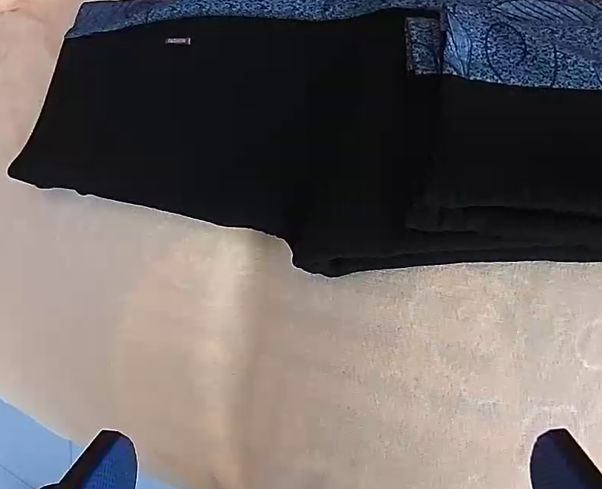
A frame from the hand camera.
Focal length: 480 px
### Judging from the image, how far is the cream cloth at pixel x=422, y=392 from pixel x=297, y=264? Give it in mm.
Approximately 111 millimetres.

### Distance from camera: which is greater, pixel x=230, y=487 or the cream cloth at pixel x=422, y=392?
Pixel x=230, y=487 sits farther back.

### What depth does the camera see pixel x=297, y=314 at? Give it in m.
Somewhere near 0.317 metres.

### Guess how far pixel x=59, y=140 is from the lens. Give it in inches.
Close to 14.7 inches.

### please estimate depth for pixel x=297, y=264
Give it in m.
That's 0.302 metres.

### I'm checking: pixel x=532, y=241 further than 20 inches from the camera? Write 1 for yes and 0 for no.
0

